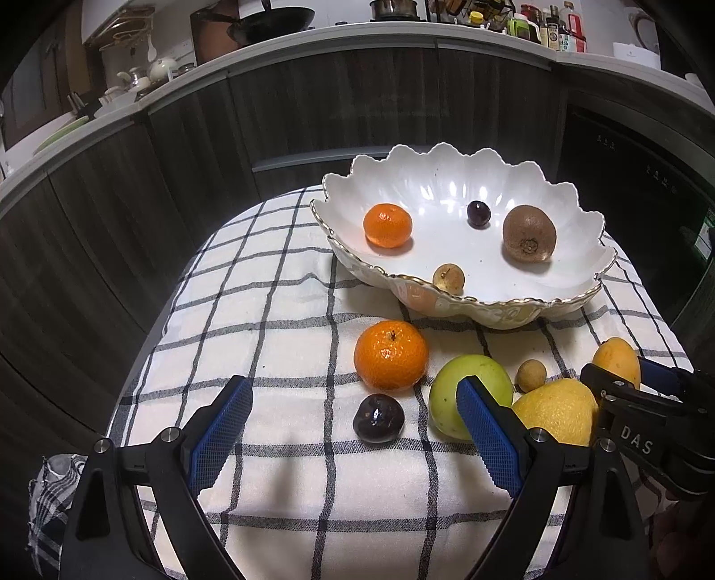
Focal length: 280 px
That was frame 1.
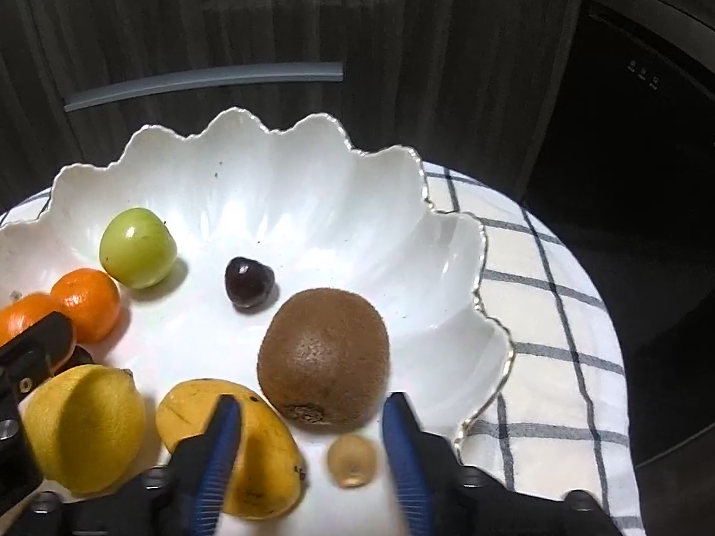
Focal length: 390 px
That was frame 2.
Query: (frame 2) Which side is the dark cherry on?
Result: left
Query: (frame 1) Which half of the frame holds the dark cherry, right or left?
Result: right
